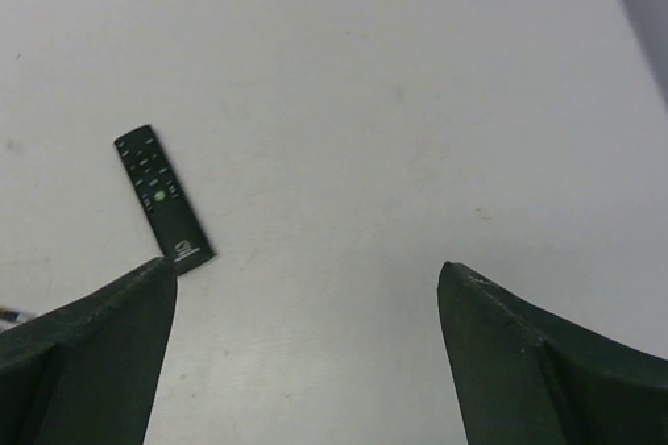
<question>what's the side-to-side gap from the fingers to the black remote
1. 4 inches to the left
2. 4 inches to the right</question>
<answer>1</answer>
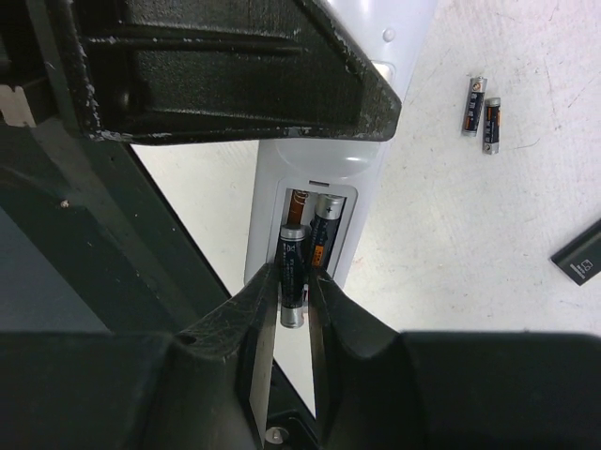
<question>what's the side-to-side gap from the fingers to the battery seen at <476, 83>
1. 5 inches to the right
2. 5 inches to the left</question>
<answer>1</answer>
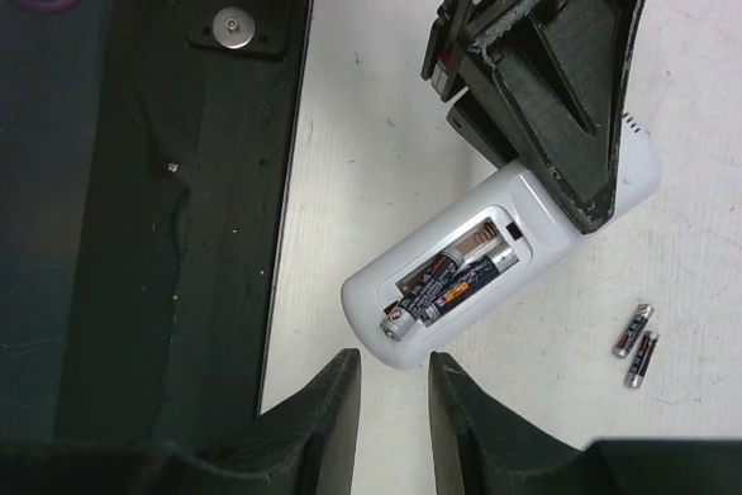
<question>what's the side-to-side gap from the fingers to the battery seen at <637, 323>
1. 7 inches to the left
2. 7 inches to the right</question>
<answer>2</answer>
